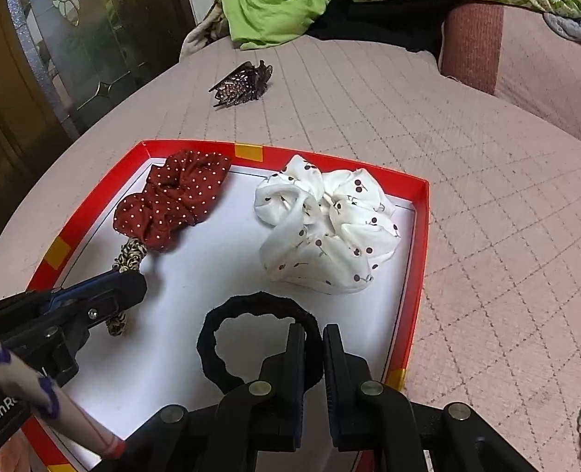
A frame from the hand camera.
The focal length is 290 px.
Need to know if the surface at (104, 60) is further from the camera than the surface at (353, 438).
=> Yep.
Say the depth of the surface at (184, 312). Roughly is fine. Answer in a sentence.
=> The distance between the lens and the surface at (184, 312) is 0.16 meters.
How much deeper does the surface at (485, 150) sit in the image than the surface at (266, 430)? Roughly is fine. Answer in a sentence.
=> The depth offset of the surface at (485, 150) relative to the surface at (266, 430) is 0.17 meters.
